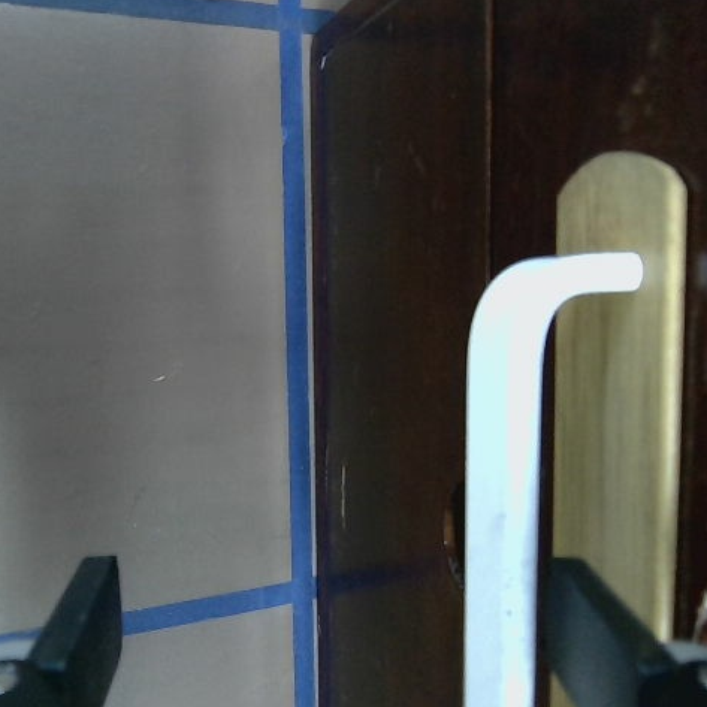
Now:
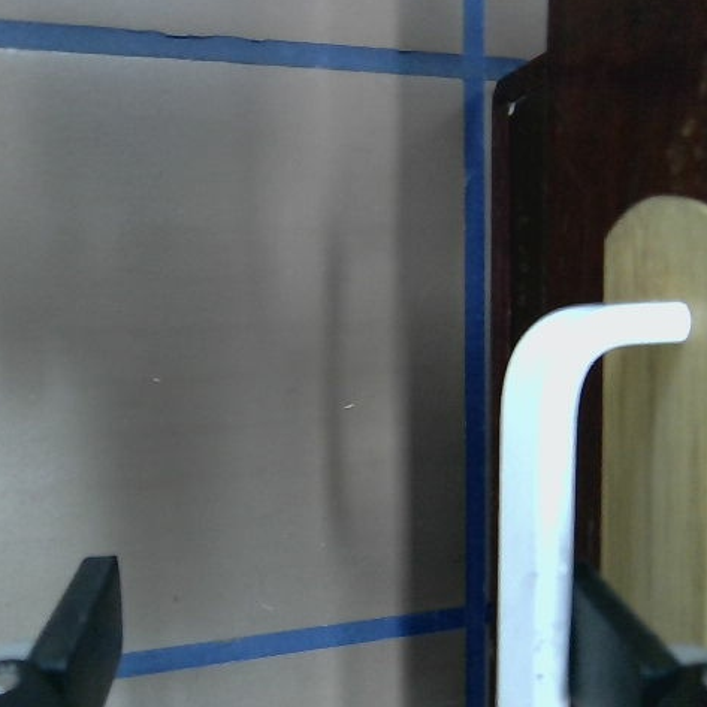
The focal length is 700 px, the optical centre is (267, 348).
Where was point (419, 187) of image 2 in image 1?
[232, 145]
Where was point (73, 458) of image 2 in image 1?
out of view
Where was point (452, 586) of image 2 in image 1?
[277, 562]
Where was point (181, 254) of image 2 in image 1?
out of view
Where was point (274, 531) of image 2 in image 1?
[79, 512]
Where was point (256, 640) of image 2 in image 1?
hidden
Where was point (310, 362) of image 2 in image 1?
[115, 331]
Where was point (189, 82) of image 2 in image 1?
out of view
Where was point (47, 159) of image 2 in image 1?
out of view
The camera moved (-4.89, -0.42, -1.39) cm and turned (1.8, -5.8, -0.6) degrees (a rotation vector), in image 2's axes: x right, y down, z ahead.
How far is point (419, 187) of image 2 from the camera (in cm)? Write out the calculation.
In image 1: (232, 145)
Lens distortion: small
Corrected for the turn = (232, 145) rotated by (-1.8, 5.8, 0.6) degrees = (305, 169)
Shift in x = 305 - 419 = -114 px
Pixels from centre = 305 - 267 = 38 px
Depth = (focal length * move right - pixels from centre * move ahead) / shift = (700 * (-4.89) - 38 * (-1.39)) / (-114) = (-3423 - (-52.82)) / (-114) = -3370.18 / (-114) = 29.6 cm
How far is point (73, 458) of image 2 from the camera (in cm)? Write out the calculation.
In image 1: out of view, so can't triangulate
Estimated depth ≈ 26.9 cm
